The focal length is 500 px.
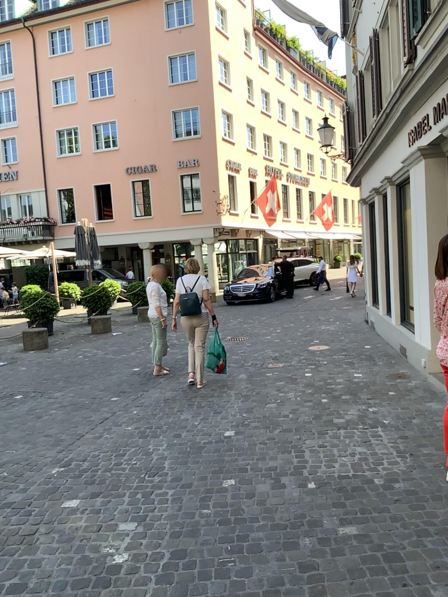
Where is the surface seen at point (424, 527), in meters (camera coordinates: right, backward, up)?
(1.10, -2.74, -1.27)

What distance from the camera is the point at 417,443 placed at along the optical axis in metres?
3.93

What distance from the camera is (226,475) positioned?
3617 millimetres

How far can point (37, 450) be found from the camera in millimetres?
4430

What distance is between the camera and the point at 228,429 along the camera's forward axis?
15.1 ft

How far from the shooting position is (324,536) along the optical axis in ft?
8.96

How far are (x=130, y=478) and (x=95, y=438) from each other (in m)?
1.04

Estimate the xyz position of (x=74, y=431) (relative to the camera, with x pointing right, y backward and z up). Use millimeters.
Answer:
(-1470, -4875, -1318)

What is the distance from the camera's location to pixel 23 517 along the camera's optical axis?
3217 mm

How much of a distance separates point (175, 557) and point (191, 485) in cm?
85

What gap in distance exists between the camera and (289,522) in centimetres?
291

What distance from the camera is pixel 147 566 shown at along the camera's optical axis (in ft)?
8.55

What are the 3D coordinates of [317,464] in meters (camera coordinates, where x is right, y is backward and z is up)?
(0.68, -3.68, -1.24)

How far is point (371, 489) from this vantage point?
10.6 feet
